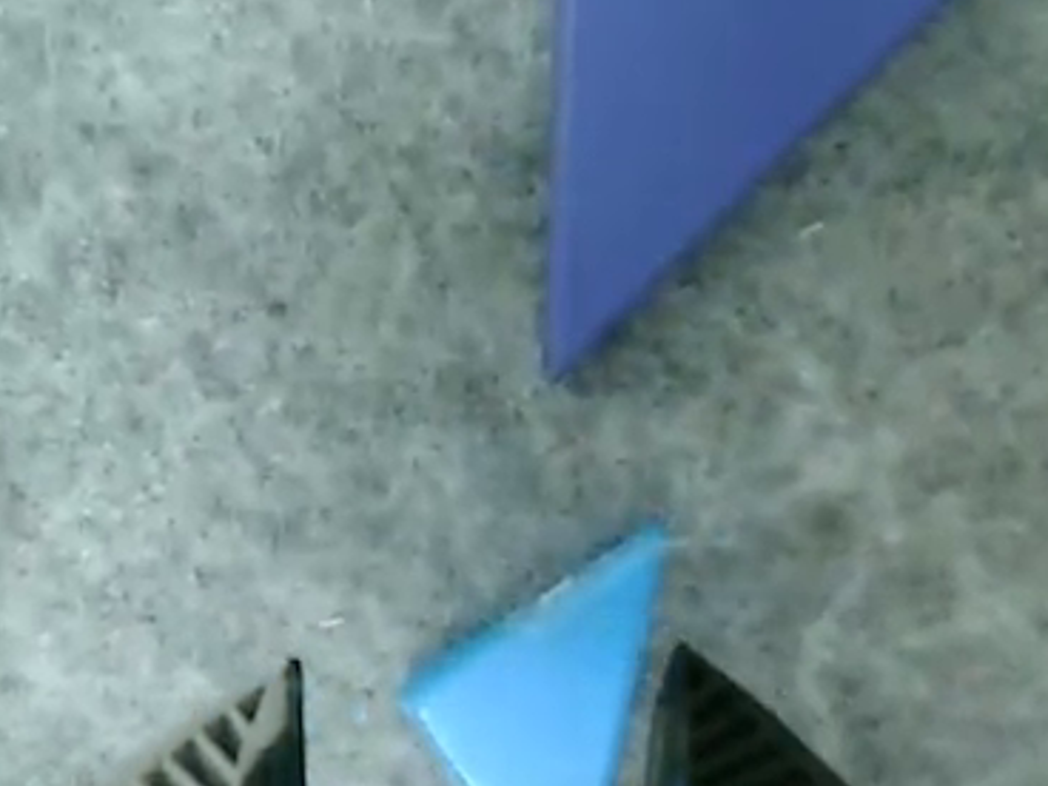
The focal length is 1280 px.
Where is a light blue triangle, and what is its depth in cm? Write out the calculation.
Position in the image: (525, 707)
Endpoints: (408, 682), (624, 733)
Span in the image = √((624 - 408)² + (733 - 682)²) = 222 px
True span ≈ 2.5 cm
Depth = focal length · true span / span in the image = 1280 · 2.5 / 222 = 14.4 cm
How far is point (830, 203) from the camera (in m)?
0.14
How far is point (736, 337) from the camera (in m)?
0.14
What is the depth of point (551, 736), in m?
0.14
